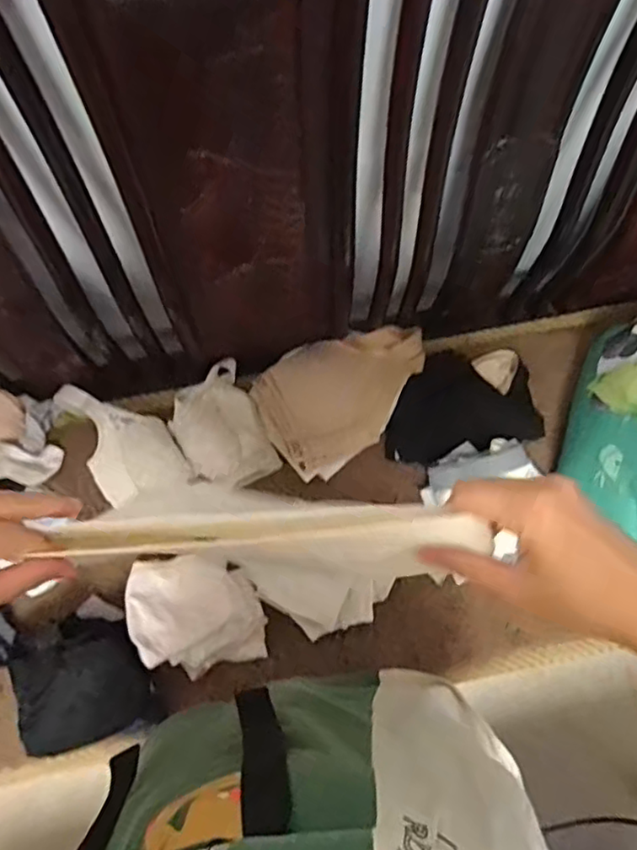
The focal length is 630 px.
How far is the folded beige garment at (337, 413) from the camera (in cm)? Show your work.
Opposite edges: (271, 442), (419, 329)
Real size ≈ 27.6 cm
Apparent size = sqrt((419 - 271)^2 + (442 - 329)^2) = 186 px
Depth = focal length * real size / apparent size = 630 * 27.6 / 186 = 93.5 cm
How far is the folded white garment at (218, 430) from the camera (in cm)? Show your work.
Opposite edges: (213, 365), (265, 477)
Real size ≈ 18.3 cm
Apparent size = sqrt((265 - 213)^2 + (477 - 365)^2) = 123 px
Depth = focal length * real size / apparent size = 630 * 18.3 / 123 = 93.7 cm
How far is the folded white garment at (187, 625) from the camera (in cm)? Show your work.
Opposite edges: (125, 618), (267, 618)
Real size ≈ 19.3 cm
Apparent size = 267 - 125 = 142 px
Depth = focal length * real size / apparent size = 630 * 19.3 / 142 = 85.6 cm
